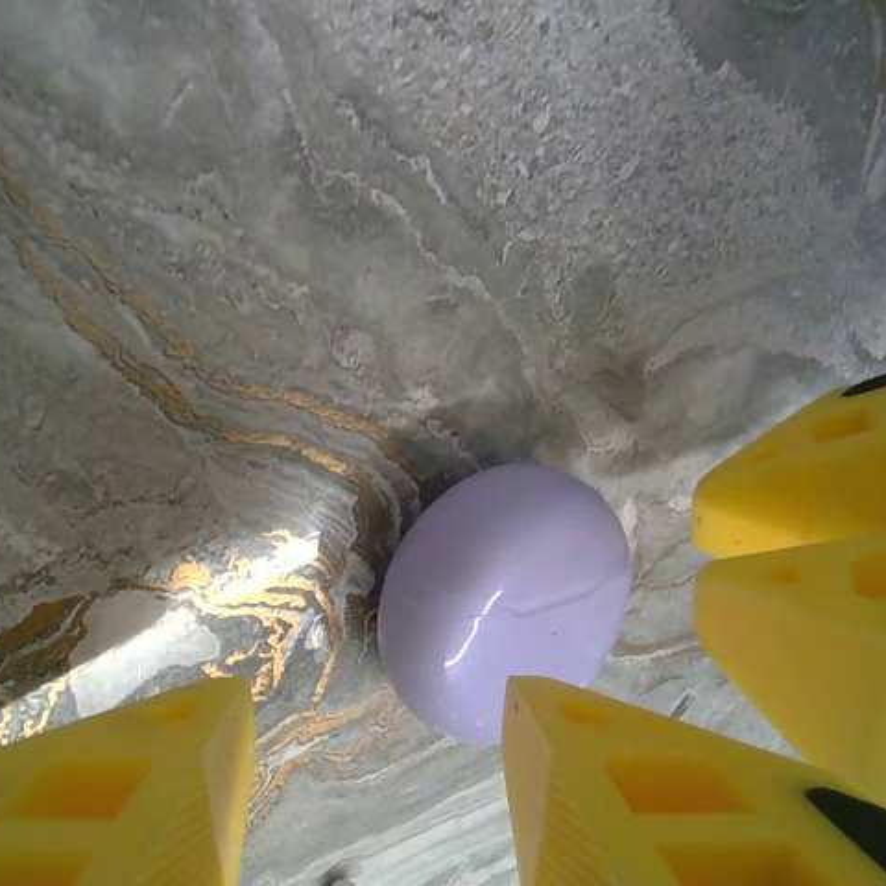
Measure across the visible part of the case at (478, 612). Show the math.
True span ≈ 4.9 cm
Edge pixels: (385, 672), (619, 522)
Span in the image = √((619 - 385)² + (672 - 522)²) = 278 px
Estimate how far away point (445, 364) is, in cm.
12.2
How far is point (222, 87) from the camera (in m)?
0.09
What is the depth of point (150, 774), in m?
0.07
